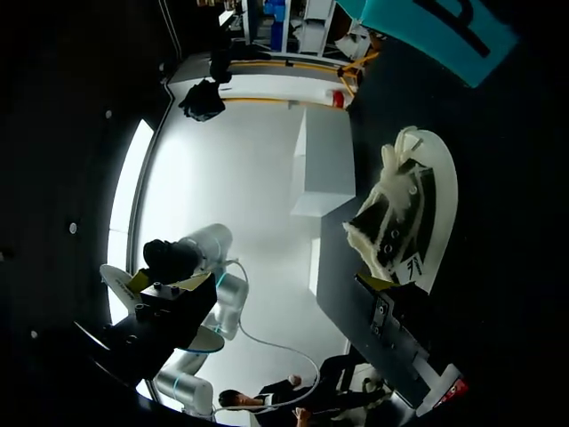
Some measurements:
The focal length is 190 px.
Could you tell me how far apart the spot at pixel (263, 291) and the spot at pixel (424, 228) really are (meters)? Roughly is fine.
Approx. 1.6 m
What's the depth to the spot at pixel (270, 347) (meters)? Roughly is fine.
Approx. 1.4 m
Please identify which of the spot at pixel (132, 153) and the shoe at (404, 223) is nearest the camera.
The shoe at (404, 223)
